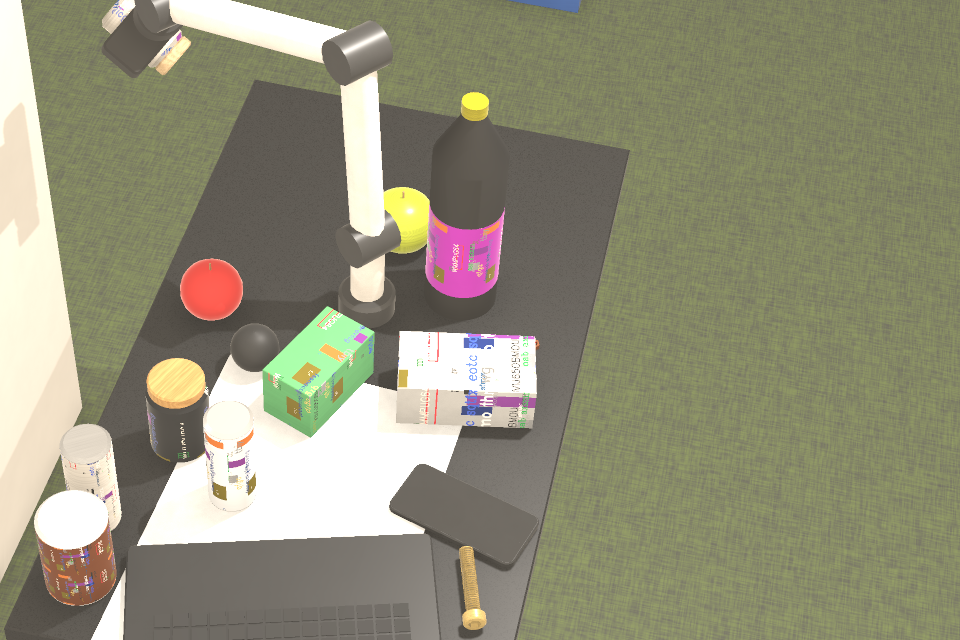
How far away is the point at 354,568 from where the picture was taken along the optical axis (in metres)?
1.98

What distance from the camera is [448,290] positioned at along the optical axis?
221.0 centimetres

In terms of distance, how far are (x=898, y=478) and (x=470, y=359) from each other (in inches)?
50.92

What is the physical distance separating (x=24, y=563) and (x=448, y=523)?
115.3 centimetres

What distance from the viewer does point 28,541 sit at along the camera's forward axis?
2.97 m

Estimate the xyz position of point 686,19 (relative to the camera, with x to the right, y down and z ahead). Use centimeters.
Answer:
(44.2, -64.3, 397.3)

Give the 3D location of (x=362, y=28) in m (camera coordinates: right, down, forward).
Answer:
(-0.124, -0.309, 1.967)

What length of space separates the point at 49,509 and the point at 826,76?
2405mm

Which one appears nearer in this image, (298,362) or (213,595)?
(213,595)

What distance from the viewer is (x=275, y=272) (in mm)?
2279

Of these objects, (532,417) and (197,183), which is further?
(197,183)

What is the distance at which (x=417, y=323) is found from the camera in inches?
88.08

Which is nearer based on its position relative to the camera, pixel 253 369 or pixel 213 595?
pixel 213 595

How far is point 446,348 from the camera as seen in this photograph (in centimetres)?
212.5

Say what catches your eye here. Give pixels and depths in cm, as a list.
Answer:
- bolt [470,590]: 196.0 cm
- box [466,379]: 209.6 cm

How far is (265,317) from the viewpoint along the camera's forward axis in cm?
222.9

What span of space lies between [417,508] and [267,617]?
8.44 inches

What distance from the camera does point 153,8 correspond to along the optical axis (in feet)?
6.81
